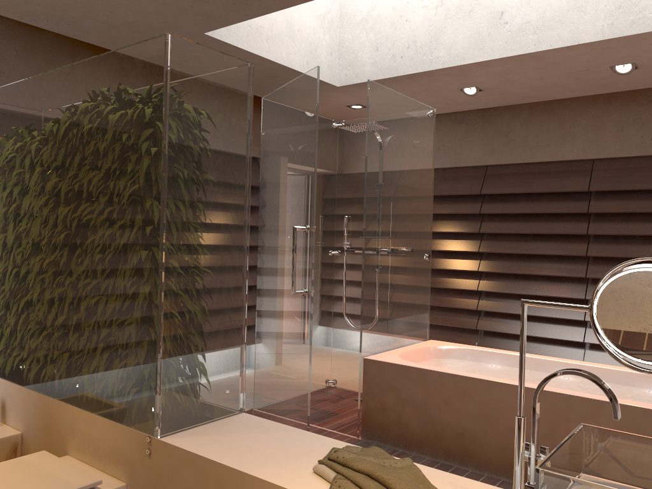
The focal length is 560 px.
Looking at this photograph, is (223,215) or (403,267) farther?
(403,267)

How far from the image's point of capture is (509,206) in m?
5.38

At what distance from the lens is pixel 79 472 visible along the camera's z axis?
1.74 m

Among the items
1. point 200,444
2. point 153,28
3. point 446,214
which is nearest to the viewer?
point 200,444

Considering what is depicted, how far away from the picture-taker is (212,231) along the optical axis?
5.94ft

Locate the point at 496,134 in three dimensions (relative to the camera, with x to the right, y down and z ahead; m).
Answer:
(1.67, -1.08, 5.51)

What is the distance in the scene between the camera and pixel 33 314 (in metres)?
2.14

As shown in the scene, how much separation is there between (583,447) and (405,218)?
265cm

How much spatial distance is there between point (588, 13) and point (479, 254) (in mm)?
2580

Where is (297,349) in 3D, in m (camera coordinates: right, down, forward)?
(-0.17, 0.63, 3.37)

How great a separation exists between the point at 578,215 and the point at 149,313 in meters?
4.39

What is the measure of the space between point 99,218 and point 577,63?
3.48m

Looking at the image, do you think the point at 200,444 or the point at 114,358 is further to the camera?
the point at 114,358

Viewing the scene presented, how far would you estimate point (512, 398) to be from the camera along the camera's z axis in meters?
2.89

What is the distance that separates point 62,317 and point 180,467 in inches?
29.9

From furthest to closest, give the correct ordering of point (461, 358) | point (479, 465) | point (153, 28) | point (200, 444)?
point (461, 358) → point (153, 28) → point (479, 465) → point (200, 444)

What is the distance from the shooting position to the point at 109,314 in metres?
1.83

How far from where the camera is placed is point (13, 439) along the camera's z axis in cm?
216

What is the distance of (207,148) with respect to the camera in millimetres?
1782

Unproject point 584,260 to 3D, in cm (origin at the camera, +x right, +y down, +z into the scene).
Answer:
(229, 14, 501)

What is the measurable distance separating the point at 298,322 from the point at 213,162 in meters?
1.73

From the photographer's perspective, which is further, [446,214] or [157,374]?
[446,214]

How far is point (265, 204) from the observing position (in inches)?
152
